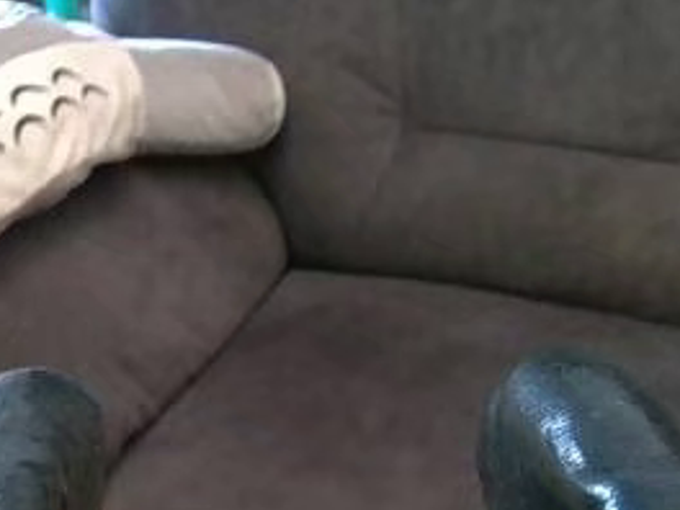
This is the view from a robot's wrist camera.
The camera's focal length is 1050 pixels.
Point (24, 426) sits 8.3 cm from the camera.
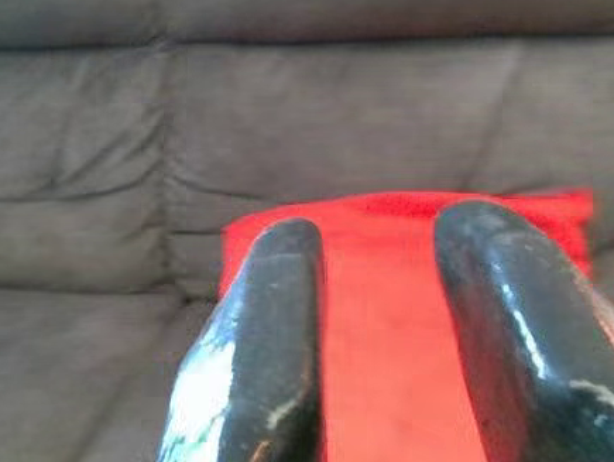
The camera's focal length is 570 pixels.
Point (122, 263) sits 77.1 cm from the camera.
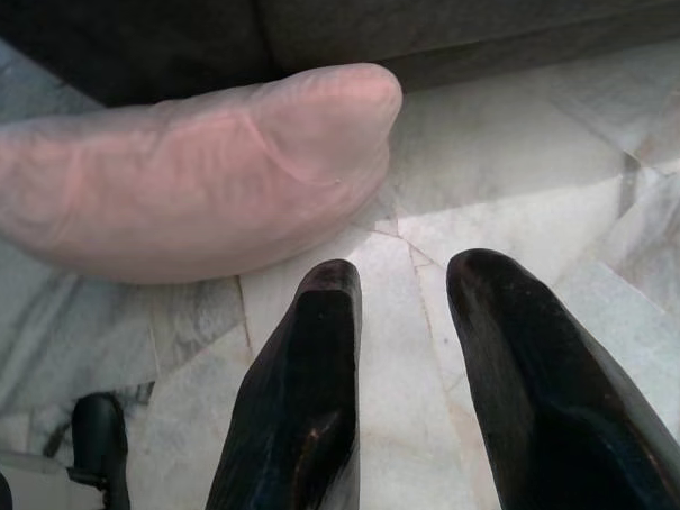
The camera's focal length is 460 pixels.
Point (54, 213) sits 39.5 cm from the camera.
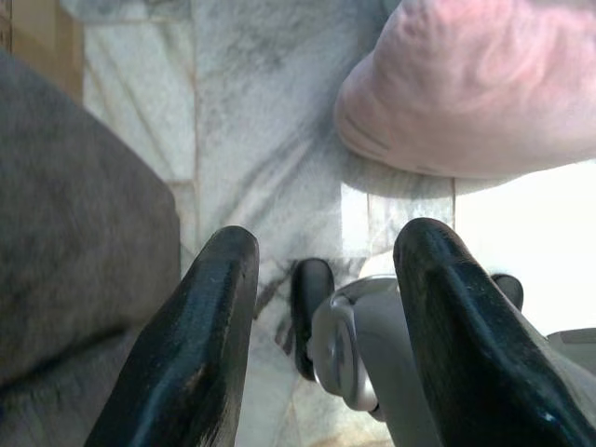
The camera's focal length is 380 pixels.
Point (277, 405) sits 61.7 cm from the camera.
